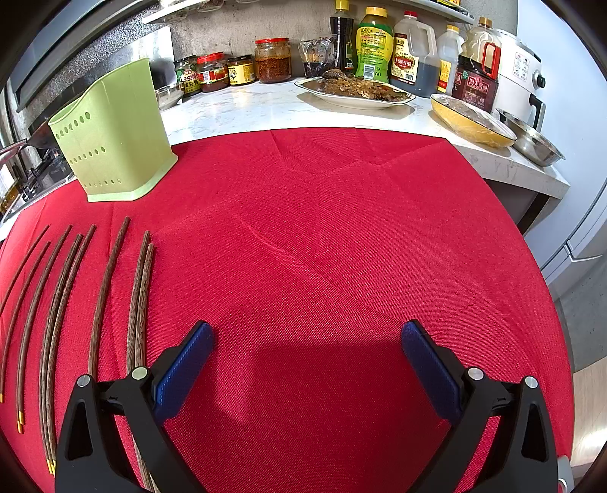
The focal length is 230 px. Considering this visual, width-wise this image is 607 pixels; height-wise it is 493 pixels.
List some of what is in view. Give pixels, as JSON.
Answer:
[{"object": "white cooker", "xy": [520, 79]}, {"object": "green perforated utensil holder", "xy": [112, 137]}]

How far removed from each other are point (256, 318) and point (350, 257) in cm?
6.7

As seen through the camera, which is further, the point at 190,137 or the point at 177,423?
the point at 190,137

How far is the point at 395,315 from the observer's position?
12.1 centimetres

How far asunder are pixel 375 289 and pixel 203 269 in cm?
10.7

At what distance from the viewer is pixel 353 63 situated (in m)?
0.45

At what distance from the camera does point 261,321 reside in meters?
0.12

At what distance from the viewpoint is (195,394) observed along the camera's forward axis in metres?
0.10

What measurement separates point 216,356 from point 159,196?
0.553ft

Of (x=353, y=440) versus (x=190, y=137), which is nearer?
(x=353, y=440)

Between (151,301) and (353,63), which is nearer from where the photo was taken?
(151,301)

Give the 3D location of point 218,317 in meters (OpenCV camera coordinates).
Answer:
(-0.049, 0.032, 0.121)

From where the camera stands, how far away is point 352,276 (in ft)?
0.45

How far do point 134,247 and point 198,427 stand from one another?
0.472 ft

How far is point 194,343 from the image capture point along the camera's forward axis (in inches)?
3.56

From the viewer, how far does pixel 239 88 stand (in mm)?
462

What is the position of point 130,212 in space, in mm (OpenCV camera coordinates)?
(-172, -46, 179)

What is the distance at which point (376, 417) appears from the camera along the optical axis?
3.53 inches
